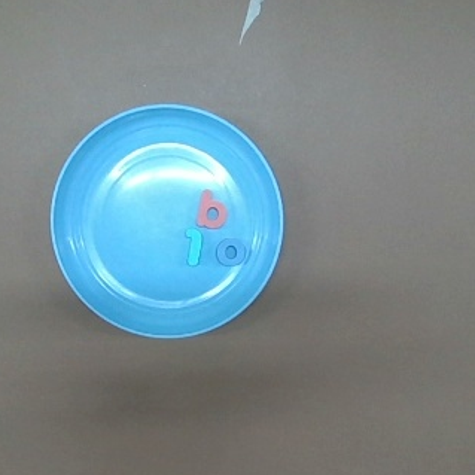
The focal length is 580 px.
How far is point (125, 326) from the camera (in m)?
0.509
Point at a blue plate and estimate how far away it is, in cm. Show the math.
Location: (169, 203)
Opposite edges: (166, 104), (166, 337)
Size in the image = 337 - 104 = 233 px
Real size ≈ 19.8 cm
Distance from the camera = focal length × real size / size in the image = 580 × 19.8 / 233 = 49.3 cm
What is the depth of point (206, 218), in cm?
50.8
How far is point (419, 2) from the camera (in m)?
0.483
